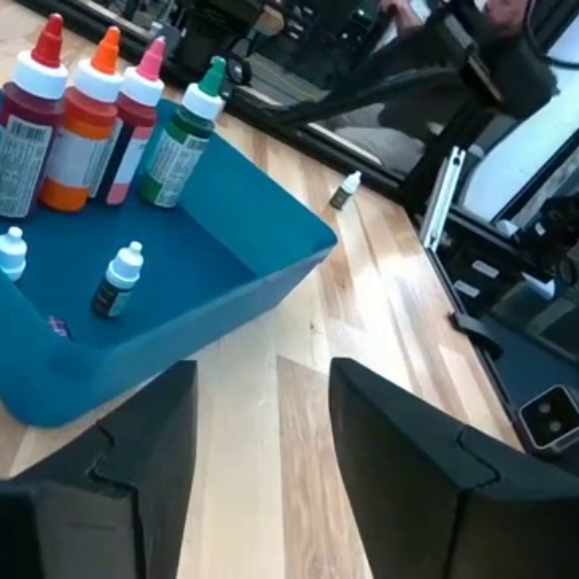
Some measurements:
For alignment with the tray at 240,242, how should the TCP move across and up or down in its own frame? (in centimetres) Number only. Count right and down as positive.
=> (0.5, 5.1)
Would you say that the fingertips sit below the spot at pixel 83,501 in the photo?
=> no
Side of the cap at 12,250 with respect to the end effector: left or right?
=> left
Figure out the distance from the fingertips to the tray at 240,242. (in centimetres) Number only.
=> 32.6
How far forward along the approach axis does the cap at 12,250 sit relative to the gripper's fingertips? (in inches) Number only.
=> 5.7
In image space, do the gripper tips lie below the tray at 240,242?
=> yes
